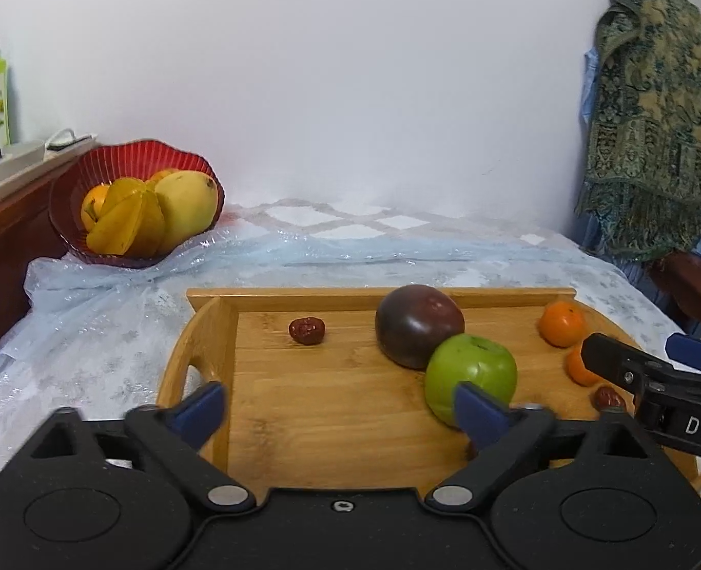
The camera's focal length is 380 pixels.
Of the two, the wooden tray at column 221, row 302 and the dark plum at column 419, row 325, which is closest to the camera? the dark plum
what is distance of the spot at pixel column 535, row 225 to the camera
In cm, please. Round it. 72 centimeters
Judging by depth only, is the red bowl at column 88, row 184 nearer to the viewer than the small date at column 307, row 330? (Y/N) N
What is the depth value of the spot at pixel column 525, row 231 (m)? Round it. 0.64 meters
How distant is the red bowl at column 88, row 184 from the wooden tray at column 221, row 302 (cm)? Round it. 27 centimeters
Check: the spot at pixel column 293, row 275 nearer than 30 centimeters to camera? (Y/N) N
